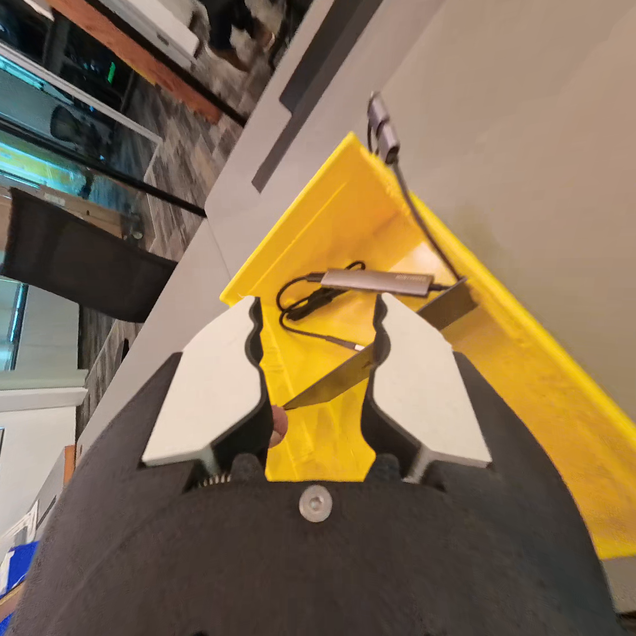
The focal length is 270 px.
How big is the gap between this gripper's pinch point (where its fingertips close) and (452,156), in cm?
22.8

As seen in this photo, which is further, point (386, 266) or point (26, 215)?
point (26, 215)

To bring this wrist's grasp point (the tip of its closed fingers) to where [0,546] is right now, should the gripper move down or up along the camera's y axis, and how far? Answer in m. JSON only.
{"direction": "down", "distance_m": 1.442}

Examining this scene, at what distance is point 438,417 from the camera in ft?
0.224

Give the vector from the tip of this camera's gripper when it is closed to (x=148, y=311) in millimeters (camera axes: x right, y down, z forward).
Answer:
(-687, -14, 937)

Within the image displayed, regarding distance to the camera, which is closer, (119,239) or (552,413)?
(552,413)

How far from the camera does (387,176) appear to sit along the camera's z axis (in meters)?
0.185

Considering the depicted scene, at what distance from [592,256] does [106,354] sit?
15.032ft

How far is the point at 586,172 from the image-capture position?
194 mm

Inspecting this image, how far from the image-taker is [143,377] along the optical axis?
74.2 cm

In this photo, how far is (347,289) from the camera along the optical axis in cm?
25.5

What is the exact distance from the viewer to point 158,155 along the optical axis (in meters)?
3.344

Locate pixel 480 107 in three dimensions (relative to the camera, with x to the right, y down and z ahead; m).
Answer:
(0.152, -0.196, 0.248)

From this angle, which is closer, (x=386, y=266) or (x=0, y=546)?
(x=386, y=266)

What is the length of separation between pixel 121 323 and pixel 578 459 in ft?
13.581

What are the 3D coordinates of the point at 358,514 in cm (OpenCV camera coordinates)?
(0.7, 3.5, 4.7)

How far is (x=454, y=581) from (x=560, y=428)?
203 mm

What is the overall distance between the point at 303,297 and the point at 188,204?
1.641 m

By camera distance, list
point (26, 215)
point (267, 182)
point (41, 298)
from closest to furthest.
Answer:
point (267, 182) → point (26, 215) → point (41, 298)

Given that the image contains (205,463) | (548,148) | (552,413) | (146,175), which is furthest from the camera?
(146,175)

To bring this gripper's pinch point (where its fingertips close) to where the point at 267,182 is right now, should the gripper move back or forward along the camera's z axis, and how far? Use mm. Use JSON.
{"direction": "forward", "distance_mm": 320}

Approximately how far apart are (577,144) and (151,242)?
358.8 centimetres

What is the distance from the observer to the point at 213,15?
1257 millimetres

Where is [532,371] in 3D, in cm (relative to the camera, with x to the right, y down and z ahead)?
(15.6, 3.9, 19.4)

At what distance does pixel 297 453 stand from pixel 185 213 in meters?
2.788

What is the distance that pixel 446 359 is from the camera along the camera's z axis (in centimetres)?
8.6

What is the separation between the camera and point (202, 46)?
2.846m
